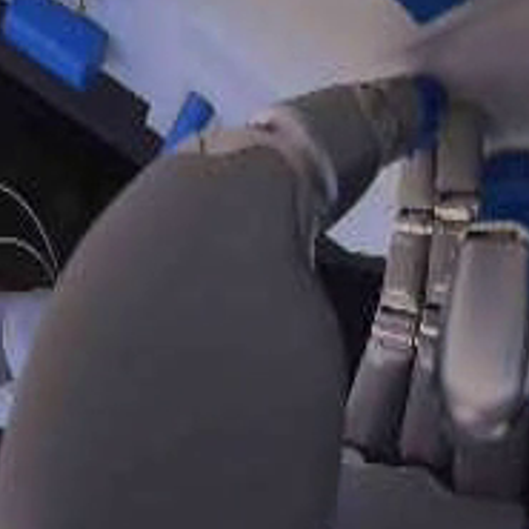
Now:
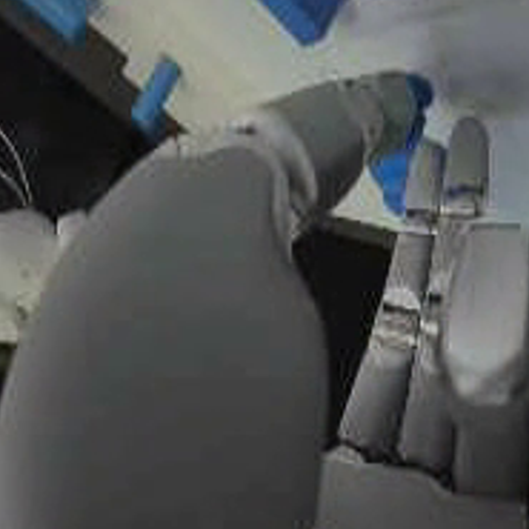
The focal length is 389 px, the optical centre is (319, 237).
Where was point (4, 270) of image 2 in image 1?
[27, 357]
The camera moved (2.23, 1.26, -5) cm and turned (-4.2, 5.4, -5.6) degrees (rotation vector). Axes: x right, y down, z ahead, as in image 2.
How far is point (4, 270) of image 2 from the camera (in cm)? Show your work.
Match in image 1: (27, 357)
Lens distortion: too large to triangulate
Depth by eye ~ 30.7 cm
